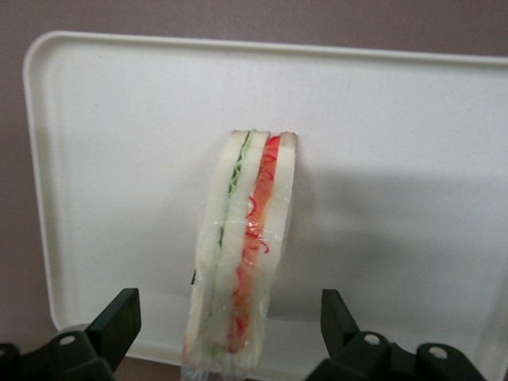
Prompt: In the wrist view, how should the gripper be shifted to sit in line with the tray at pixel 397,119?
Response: right 4.2 in, up 3.7 in

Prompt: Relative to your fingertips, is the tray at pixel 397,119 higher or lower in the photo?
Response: higher

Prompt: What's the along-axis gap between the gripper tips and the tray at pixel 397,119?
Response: 2.3 in

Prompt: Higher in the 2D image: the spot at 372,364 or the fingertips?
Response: the fingertips

